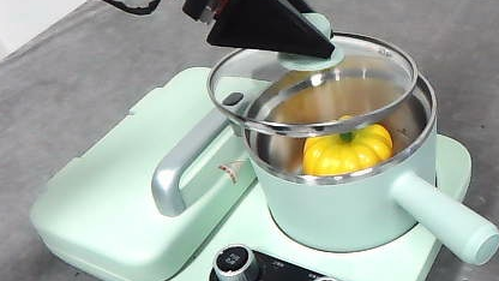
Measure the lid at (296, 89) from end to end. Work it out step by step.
Real span ~ 15.7 cm
Opposite edges: (215, 103), (417, 70)
Span in the image = sqrt((417 - 215)**2 + (103 - 70)**2) = 205 px
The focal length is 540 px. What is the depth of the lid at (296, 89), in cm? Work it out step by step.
Distance from the camera = focal length * real span / span in the image = 540 * 15.7 / 205 = 41.4 cm
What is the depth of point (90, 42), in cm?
88.5
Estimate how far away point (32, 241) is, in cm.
58.6
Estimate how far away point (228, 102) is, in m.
0.415
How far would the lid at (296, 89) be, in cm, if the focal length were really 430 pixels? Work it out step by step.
Distance from the camera = focal length * real span / span in the image = 430 * 15.7 / 205 = 32.9 cm
